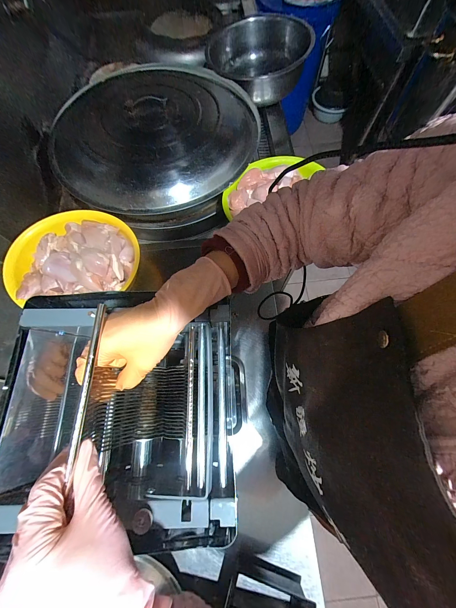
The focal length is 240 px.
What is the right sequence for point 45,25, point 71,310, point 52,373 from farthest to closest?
point 45,25
point 52,373
point 71,310

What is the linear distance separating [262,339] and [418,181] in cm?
47.8

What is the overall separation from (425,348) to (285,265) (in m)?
0.20

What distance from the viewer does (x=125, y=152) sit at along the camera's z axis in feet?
2.04

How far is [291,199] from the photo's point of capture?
11.87 inches

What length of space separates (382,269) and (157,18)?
1.87m

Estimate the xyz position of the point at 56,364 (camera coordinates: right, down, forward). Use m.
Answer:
(-0.299, 0.106, 0.414)

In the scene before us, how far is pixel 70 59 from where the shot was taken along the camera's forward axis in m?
0.98

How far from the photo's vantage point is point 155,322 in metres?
0.26

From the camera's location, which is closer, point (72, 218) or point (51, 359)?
point (51, 359)

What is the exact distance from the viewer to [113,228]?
2.059ft

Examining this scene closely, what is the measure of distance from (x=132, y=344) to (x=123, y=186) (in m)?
0.54

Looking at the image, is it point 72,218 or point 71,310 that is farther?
point 72,218

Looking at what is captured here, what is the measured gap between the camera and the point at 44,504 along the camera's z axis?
0.17 metres

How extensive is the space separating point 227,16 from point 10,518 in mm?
2166

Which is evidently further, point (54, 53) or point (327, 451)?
point (54, 53)

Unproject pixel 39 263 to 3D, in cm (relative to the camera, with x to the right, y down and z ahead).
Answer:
(-48.4, -10.5, 60.8)

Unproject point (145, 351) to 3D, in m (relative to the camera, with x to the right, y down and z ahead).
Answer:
(-0.088, 0.050, 0.254)

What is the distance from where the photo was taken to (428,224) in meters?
0.14

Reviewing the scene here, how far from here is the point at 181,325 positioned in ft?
0.88

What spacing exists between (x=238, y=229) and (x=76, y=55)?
4.555 feet

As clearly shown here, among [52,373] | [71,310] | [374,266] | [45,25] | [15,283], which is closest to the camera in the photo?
[374,266]

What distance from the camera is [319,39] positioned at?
5.492 ft
